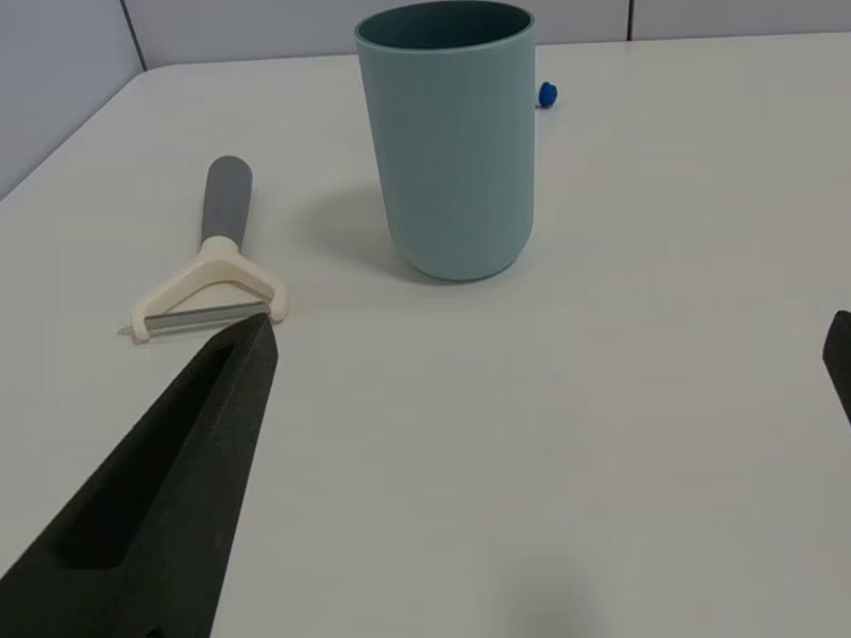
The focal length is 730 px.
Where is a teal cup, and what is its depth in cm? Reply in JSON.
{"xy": [471, 181], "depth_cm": 30.0}
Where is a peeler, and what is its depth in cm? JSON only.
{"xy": [219, 264], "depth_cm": 33.9}
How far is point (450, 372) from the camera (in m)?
0.290
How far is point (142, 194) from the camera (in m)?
0.428
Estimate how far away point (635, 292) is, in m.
0.325
